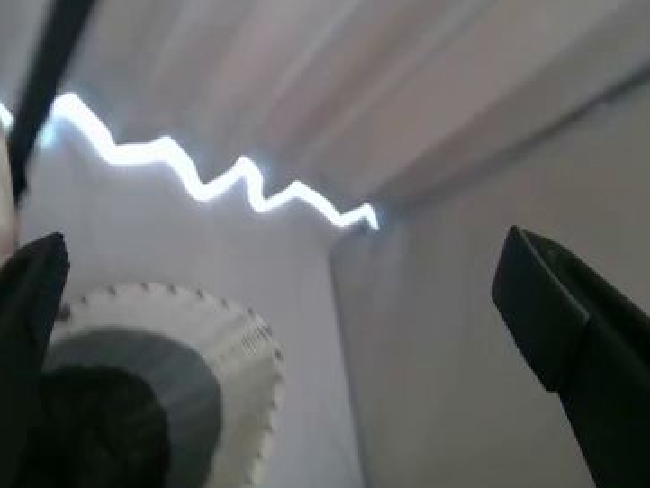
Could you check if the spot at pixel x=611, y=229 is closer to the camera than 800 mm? no
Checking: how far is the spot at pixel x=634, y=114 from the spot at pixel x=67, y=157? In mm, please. It's about 1060 mm.
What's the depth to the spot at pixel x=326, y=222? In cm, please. About 151.5 cm.
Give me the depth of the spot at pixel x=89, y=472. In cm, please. The depth is 94.4 cm.
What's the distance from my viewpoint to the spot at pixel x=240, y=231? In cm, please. Its depth is about 134.6 cm.
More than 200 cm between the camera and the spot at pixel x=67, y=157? no
